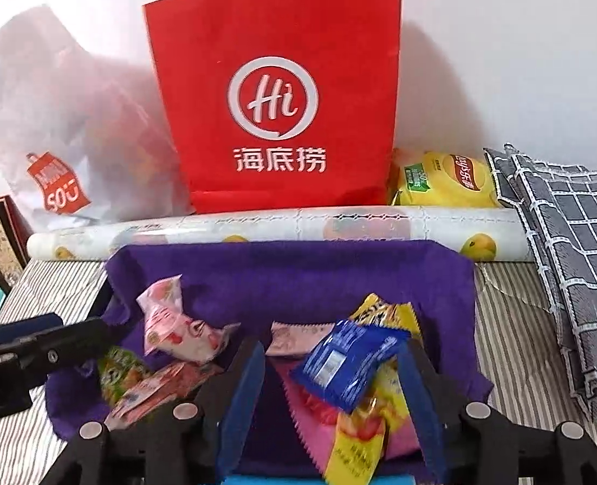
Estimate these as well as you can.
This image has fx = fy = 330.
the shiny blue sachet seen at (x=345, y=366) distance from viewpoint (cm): 18.4
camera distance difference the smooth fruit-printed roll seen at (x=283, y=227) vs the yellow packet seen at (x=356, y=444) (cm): 16.5
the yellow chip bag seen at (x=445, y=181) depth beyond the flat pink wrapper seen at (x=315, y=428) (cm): 19.1
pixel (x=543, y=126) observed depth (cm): 36.6
